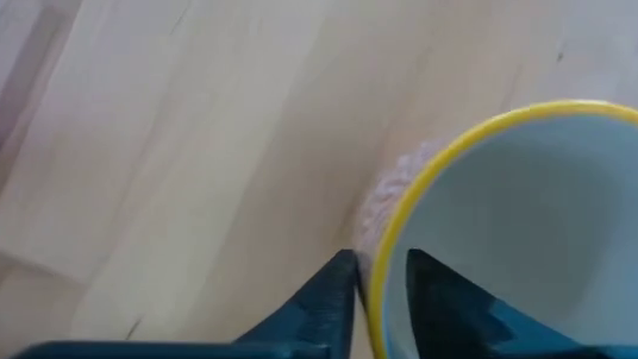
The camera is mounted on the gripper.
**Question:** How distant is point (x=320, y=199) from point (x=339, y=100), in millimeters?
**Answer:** 45 millimeters

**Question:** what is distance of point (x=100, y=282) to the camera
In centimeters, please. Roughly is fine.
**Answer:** 17 centimeters

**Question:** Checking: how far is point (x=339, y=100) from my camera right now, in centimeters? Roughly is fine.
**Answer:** 18 centimeters

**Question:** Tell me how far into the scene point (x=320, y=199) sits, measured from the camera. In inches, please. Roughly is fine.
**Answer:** 7 inches

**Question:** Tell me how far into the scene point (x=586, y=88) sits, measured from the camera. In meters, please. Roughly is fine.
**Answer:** 0.18 meters

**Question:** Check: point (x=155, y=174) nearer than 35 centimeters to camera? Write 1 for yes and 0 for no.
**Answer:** 1

